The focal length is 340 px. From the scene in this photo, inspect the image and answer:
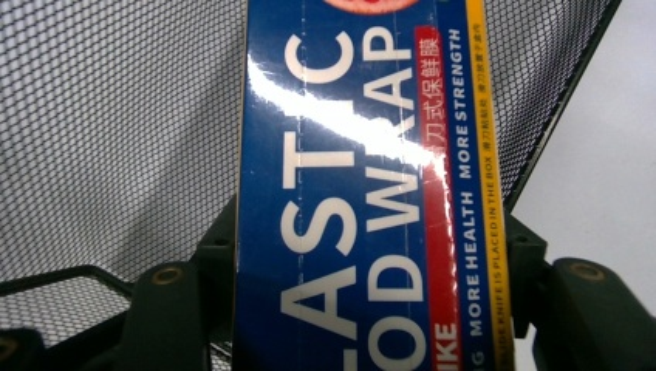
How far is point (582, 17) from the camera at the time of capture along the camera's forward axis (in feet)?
0.602

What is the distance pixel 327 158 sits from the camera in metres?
0.074

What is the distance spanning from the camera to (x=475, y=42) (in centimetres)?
7.7

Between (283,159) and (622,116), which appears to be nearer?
(283,159)

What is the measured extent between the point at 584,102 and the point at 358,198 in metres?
0.186

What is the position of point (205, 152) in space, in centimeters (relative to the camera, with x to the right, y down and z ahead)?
(-7.6, -2.0, 20.7)

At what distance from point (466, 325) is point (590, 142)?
0.176 metres

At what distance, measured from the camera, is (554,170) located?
18.6 cm

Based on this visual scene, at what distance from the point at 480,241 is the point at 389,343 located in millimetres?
28

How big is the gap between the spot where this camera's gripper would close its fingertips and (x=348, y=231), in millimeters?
42

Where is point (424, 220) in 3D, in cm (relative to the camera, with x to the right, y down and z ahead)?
(2.0, 0.7, 7.0)

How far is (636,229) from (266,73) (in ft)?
0.702

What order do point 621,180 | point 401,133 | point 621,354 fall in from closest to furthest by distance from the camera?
point 621,354 → point 401,133 → point 621,180

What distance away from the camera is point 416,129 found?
0.242 ft

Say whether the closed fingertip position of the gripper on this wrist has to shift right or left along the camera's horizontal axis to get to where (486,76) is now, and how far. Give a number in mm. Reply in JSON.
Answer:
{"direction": "right", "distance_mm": 27}

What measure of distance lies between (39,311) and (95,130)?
0.391ft

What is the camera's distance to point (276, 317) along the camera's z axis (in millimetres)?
68

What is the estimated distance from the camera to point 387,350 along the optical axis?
66 millimetres

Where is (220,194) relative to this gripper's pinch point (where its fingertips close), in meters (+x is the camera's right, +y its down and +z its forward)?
(-0.074, -0.001, 0.092)

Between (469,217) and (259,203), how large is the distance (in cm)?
4.5

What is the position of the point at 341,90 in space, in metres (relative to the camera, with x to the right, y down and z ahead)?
(0.003, -0.022, 0.077)

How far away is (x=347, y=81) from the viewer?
7.7 cm

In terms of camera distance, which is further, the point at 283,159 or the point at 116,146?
the point at 116,146

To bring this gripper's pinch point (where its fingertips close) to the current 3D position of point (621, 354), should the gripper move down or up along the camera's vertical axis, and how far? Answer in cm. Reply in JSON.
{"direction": "down", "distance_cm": 1.9}

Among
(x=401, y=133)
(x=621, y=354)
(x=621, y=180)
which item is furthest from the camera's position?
(x=621, y=180)

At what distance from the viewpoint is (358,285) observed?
2.69 inches

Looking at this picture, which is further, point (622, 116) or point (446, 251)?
point (622, 116)
